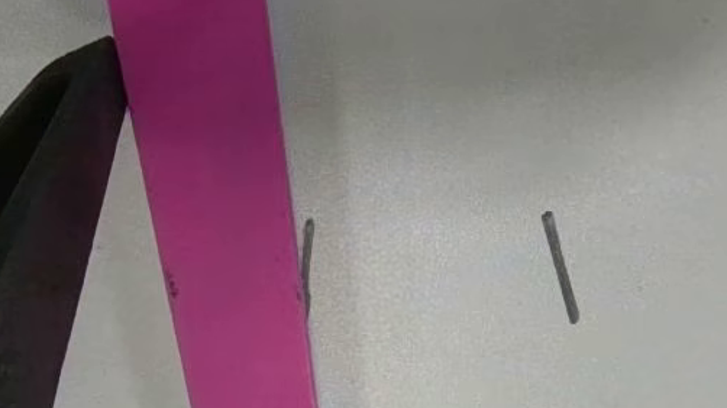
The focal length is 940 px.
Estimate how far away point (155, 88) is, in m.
0.124
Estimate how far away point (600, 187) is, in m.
0.155
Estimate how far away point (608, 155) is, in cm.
15.3
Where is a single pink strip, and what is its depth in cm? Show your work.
Pixel: (216, 201)
Opposite edges: (152, 224), (291, 198)
Span in pixels = sqrt((291 - 152)^2 + (224 - 198)^2) = 141 px
True span ≈ 2.0 cm
Depth = focal length * true span / span in pixels = 940 * 2.0 / 141 = 13.3 cm
